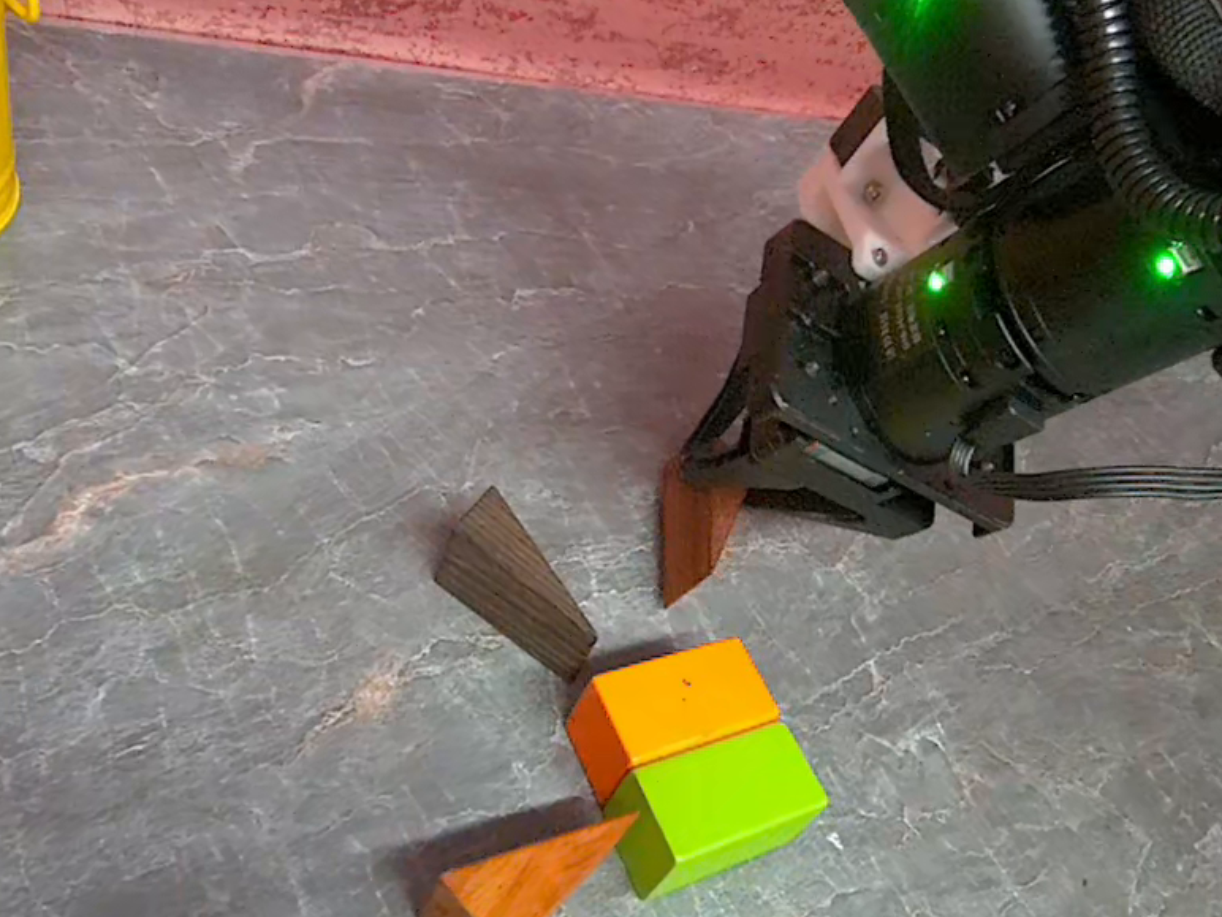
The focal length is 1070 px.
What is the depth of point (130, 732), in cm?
31.2
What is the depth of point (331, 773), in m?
0.325
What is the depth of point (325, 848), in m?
0.310
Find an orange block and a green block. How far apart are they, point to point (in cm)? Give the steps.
Orange block: pixel (676, 703), depth ~ 34.2 cm
Green block: pixel (717, 803), depth ~ 32.4 cm
Difference across the image ~ 2.7 cm
Depth difference = 34.2 - 32.4 = 1.8 cm
Total distance = sqrt(difference across the image**2 + depth difference**2) = sqrt(2.7**2 + 1.8**2) = 3.2 cm
